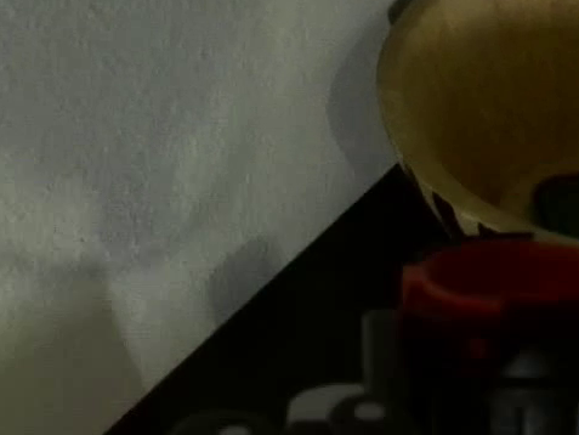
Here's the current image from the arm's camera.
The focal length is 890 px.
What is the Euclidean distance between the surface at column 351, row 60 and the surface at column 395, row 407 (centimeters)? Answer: 50.5
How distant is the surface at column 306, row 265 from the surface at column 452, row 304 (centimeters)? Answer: 51.7
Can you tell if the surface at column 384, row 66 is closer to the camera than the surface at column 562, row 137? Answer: Yes.
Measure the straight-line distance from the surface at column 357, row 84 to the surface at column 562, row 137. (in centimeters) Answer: 17.8
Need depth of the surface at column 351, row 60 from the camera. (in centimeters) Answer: 61.2
